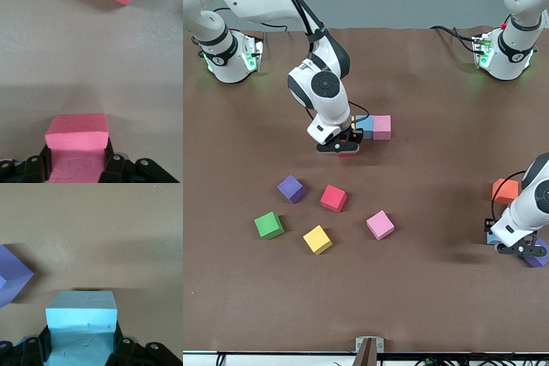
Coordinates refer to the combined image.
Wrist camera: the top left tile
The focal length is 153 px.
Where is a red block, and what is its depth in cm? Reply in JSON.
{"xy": [77, 132], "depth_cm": 13.3}
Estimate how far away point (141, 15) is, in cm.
16.7
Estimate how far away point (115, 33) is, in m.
0.172
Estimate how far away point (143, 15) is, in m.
0.167
